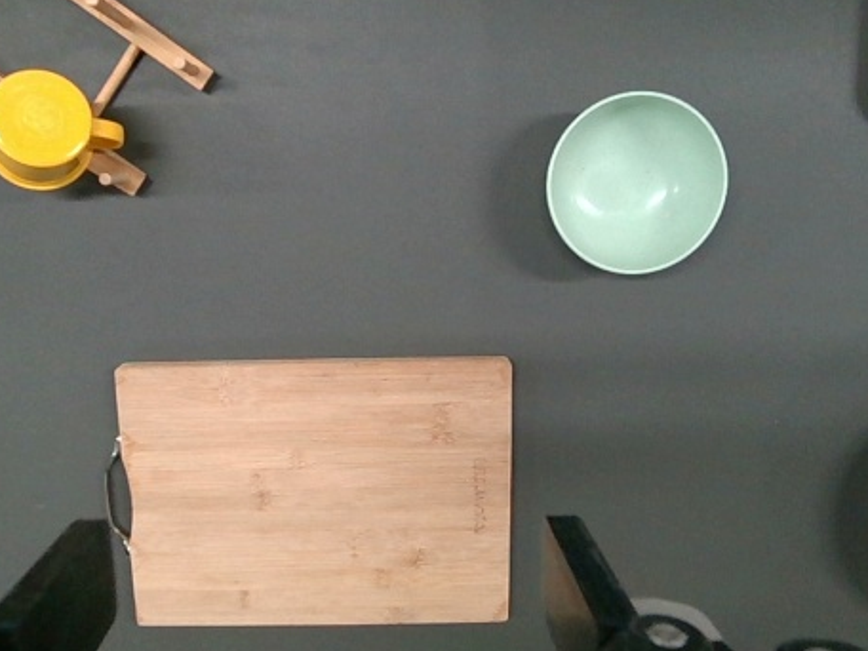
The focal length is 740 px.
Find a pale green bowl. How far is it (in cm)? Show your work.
Pixel: (634, 183)
Edge pixels: (636, 92), (636, 273)
Size in the image = 273 - 92 = 181 px
True size ≈ 13.6 cm
Distance = focal length × true size / size in the image = 740 × 13.6 / 181 = 55.6 cm
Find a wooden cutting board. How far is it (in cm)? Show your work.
Pixel: (309, 492)
Edge pixels: (131, 495), (508, 489)
Size in the image = √((508 - 131)² + (495 - 489)²) = 377 px
True size ≈ 32.3 cm
Distance = focal length × true size / size in the image = 740 × 32.3 / 377 = 63.4 cm
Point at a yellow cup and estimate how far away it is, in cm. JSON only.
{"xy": [42, 134], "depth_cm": 48.9}
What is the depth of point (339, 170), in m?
0.599
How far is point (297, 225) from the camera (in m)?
0.606
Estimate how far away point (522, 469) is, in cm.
63.8
